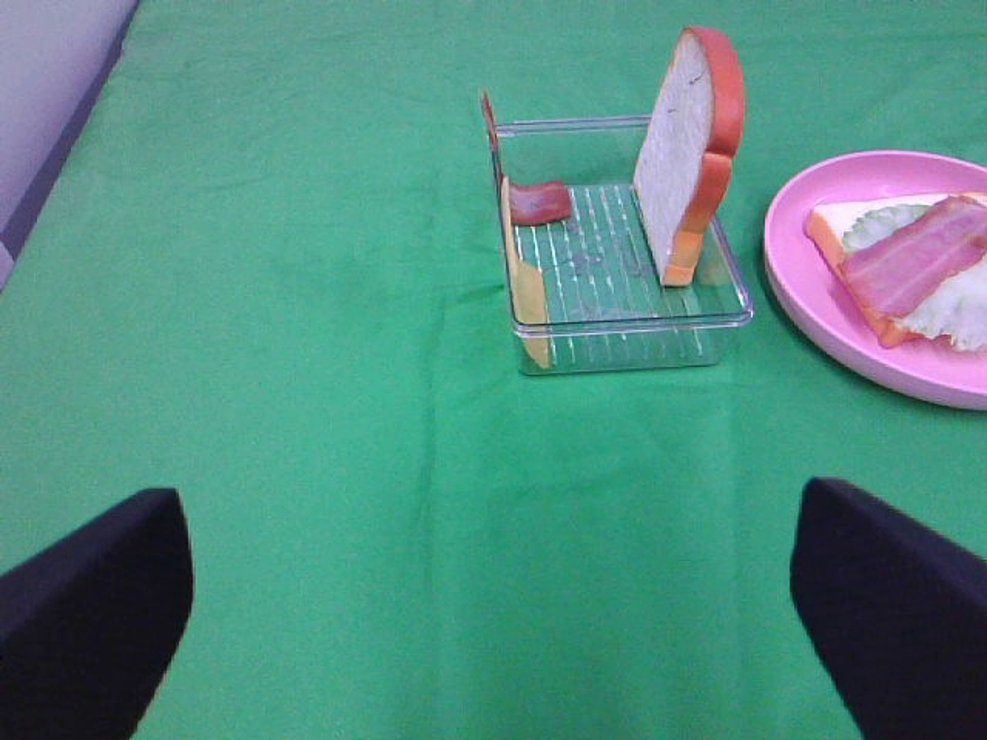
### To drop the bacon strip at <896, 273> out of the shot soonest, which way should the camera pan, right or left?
left

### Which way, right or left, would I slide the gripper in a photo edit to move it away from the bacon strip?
left

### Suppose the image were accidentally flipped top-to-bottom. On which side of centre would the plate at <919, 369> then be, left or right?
right

